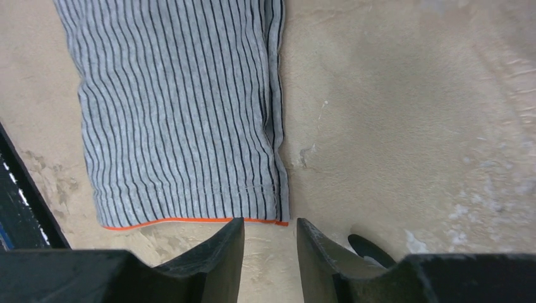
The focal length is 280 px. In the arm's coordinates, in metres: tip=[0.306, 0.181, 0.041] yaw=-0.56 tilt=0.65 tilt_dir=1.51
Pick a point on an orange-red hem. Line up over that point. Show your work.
Orange-red hem: pixel (215, 220)
Going straight down, the gripper lands at: (284, 204)
Offset right in the image ≈ -0.047 m
Offset up in the image ≈ -0.015 m
Image right, in the arm's axes = (cos(yaw), sin(yaw)) = (cos(-0.56), sin(-0.56)) = (0.847, -0.531)
Image up, in the arm's axes = (-sin(yaw), cos(yaw)) = (0.531, 0.847)
Move = offset right * image right + offset up * image up = -0.047 * (0.847, -0.531) + (-0.015) * (0.531, 0.847) = (-0.048, 0.012) m
Goal = tip + move = (0.306, 0.181) + (-0.048, 0.012) = (0.258, 0.193) m
Length of the move = sqrt((-0.048)^2 + 0.012^2) = 0.049 m
Lined up before moving (within 0.02 m)? 0.049 >= 0.02, so no
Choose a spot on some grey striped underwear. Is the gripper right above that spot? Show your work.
Grey striped underwear: pixel (176, 58)
Going straight down, the gripper lands at: (284, 204)
Offset right in the image ≈ -0.076 m
Offset up in the image ≈ 0.094 m
Image right, in the arm's axes = (cos(yaw), sin(yaw)) = (cos(-0.56), sin(-0.56)) = (0.847, -0.531)
Image up, in the arm's axes = (-sin(yaw), cos(yaw)) = (0.531, 0.847)
Move = offset right * image right + offset up * image up = -0.076 * (0.847, -0.531) + 0.094 * (0.531, 0.847) = (-0.014, 0.120) m
Goal = tip + move = (0.306, 0.181) + (-0.014, 0.120) = (0.292, 0.301) m
Length of the move = sqrt((-0.014)^2 + 0.120^2) = 0.121 m
Lined up (within 0.02 m)? 0.121 >= 0.02, so no
